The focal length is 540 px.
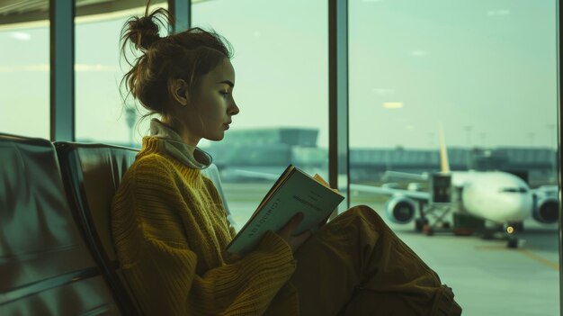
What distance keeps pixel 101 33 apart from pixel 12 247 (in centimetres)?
244

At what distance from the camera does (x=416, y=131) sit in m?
11.8

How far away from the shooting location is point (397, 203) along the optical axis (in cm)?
873

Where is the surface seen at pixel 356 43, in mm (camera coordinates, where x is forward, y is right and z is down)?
(2621, 367, -558)

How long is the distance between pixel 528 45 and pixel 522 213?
372 centimetres

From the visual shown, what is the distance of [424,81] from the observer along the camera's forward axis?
42.2 ft

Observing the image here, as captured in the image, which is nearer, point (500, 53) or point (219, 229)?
point (219, 229)

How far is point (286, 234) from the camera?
1.19 metres

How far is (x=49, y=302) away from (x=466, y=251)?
967cm

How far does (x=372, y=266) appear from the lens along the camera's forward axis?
1.20 m

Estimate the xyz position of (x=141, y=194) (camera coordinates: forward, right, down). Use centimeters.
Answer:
(110, -29, 8)

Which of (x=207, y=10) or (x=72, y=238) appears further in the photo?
(x=207, y=10)

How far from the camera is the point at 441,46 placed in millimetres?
14273

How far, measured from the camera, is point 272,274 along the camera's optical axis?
1.10 m

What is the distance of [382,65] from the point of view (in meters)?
10.7

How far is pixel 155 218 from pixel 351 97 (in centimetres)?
167

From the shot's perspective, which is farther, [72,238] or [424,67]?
[424,67]

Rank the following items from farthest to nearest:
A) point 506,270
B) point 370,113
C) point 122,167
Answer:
point 506,270, point 370,113, point 122,167

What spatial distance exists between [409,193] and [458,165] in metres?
4.19

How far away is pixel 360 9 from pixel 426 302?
1985 mm

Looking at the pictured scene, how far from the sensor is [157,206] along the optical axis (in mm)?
1092

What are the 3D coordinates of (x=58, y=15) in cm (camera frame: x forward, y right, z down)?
(272, -113, -72)

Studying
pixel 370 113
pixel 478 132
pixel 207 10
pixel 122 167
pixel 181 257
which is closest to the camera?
pixel 181 257
